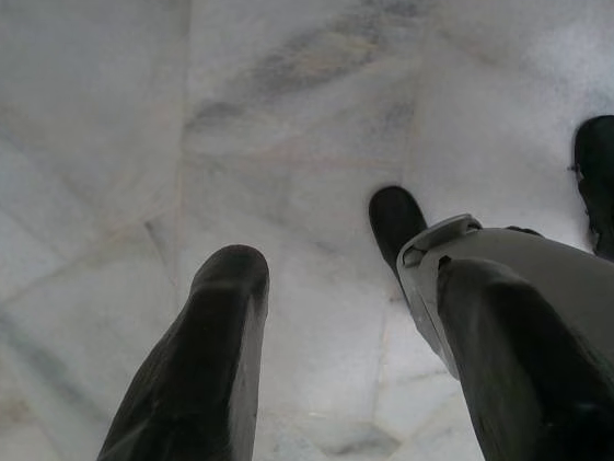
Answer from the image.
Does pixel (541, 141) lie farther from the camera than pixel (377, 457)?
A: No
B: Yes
A
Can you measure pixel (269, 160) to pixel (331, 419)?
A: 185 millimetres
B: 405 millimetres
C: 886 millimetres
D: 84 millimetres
B
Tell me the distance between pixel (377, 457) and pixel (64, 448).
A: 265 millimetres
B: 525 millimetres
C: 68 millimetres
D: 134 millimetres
B
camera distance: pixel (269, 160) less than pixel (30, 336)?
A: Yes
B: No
A
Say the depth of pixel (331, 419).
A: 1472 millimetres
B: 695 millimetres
B
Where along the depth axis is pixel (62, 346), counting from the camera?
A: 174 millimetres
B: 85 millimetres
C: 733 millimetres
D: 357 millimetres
C
